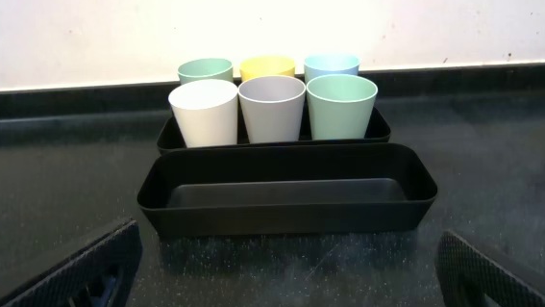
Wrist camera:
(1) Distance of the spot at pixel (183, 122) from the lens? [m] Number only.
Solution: 0.337
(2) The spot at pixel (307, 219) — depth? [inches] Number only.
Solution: 10.9
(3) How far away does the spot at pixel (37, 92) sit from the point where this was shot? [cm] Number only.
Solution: 46.5
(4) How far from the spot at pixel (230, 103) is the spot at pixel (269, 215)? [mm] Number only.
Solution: 131
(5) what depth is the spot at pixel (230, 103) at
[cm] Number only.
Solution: 33.2
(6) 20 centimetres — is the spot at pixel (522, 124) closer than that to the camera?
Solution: no
